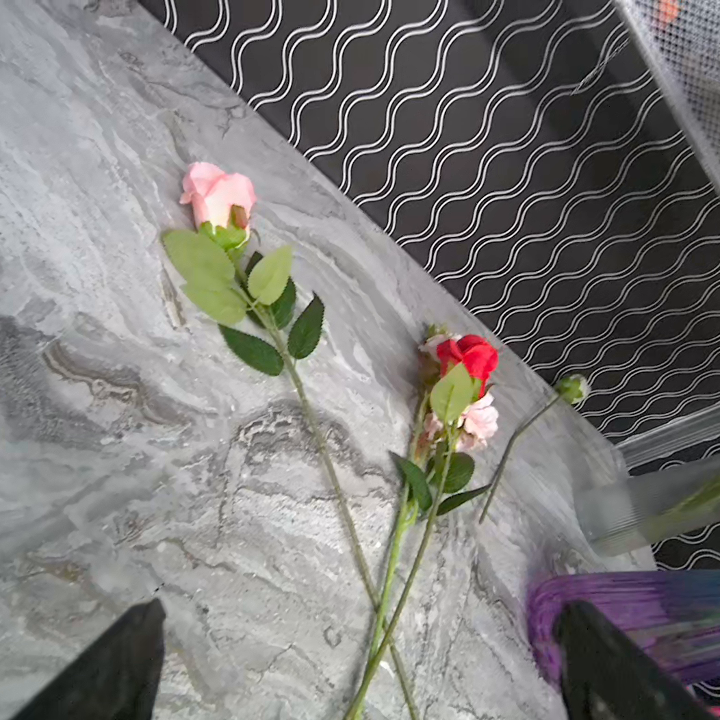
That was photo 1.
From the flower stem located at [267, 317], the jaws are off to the right as seen in the photo.
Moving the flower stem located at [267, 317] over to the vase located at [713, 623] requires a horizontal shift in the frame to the right.
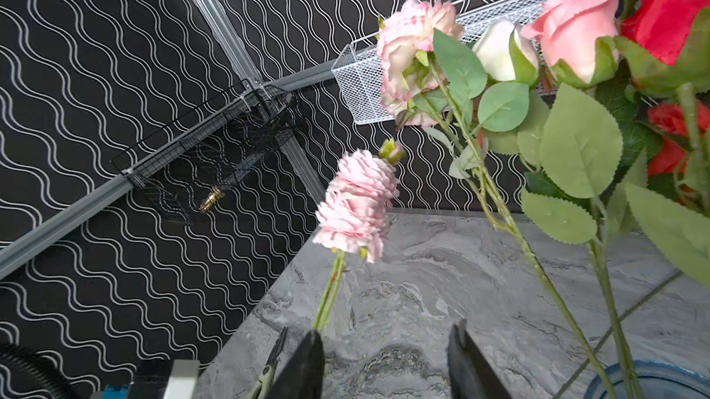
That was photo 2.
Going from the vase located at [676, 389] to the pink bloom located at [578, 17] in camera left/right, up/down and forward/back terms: 8.5 centimetres left, 22.1 centimetres up and 2.9 centimetres back.
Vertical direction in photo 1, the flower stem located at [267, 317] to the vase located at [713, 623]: down.
